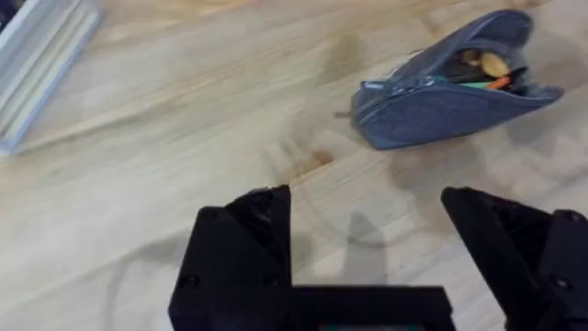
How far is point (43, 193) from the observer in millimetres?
329

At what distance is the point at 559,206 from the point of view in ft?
1.40

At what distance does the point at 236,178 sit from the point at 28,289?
214 millimetres

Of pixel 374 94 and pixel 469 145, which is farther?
pixel 469 145

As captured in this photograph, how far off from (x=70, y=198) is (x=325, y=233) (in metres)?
0.26

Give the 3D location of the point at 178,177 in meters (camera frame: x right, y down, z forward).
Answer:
(-0.119, 0.010, 0.354)

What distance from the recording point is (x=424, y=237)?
0.38 metres

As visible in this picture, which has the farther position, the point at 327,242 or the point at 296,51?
the point at 296,51

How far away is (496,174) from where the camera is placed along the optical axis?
421mm

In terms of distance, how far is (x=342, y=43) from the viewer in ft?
1.42

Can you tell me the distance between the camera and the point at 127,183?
34.4cm

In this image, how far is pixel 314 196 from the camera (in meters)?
0.37

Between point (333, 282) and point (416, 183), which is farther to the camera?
point (416, 183)

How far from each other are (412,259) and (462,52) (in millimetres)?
267

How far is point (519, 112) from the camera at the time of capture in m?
0.36

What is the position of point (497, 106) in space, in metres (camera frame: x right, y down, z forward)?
(0.217, -0.066, 0.352)

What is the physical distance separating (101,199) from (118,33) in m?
0.19

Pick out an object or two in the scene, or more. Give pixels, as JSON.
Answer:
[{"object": "bag", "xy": [449, 83]}]
